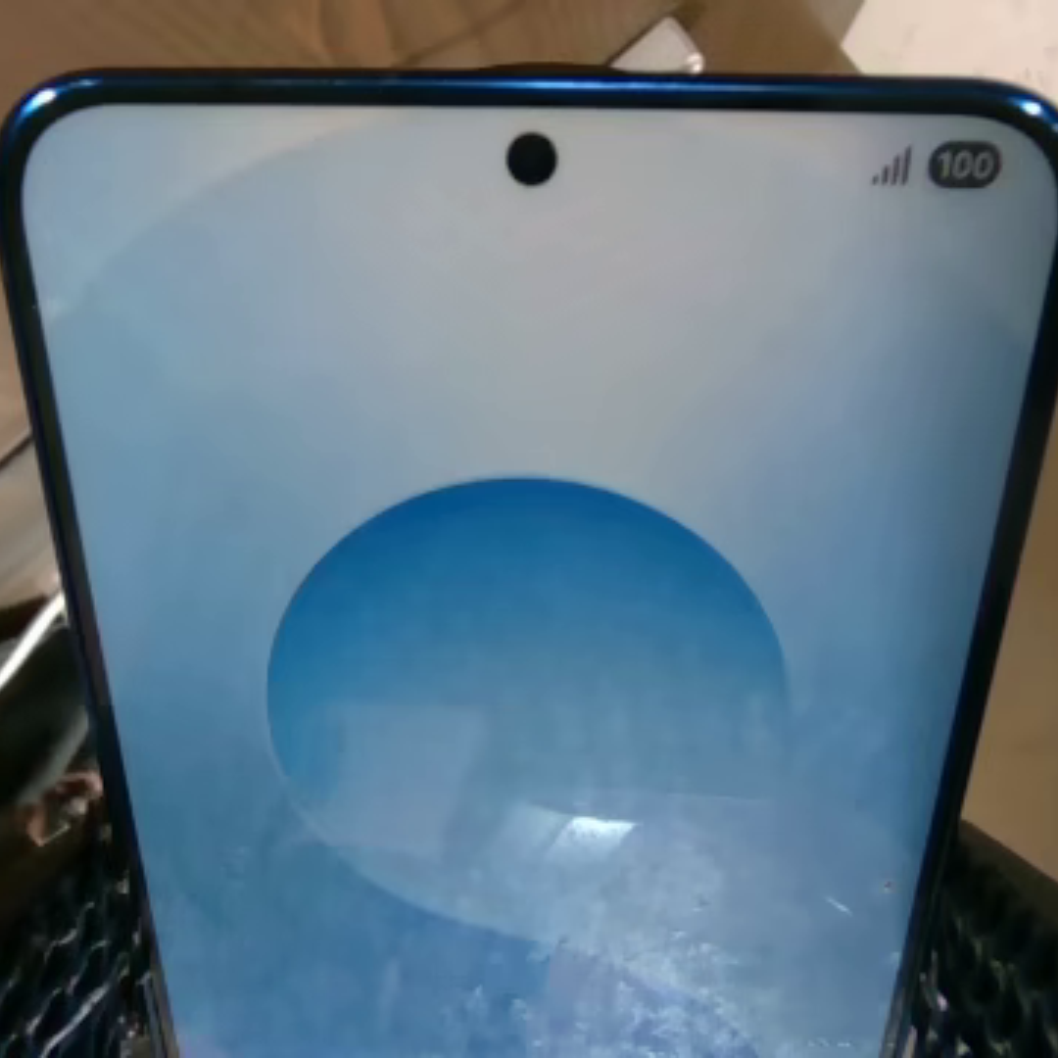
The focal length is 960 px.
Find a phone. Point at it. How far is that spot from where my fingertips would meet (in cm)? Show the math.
Where the fingertips would meet: at (523, 867), depth: about 9.5 cm
Phone: at (542, 365), depth: about 7.0 cm
Forward = object depth - fingertip depth = 7.0 - 9.5 = -2.5 cm
Right of the fingertips: about 0.2 cm
Down from the fingertips: about -4.6 cm
Straight-line distance = sqrt(forward^2 + right^2 + down^2) = sqrt((-2.5)^2 + 0.2^2 + (-4.6)^2) = 5.2 cm
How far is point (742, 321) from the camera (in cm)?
6.9
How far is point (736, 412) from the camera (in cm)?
7.1
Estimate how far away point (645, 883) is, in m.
0.087
